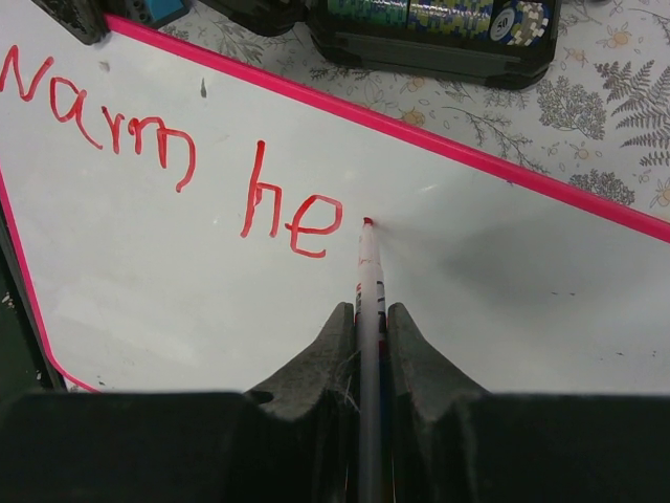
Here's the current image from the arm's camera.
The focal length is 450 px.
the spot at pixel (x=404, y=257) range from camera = 19.6 cm
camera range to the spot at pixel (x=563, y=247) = 16.6 cm
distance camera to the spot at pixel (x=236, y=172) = 21.1 cm
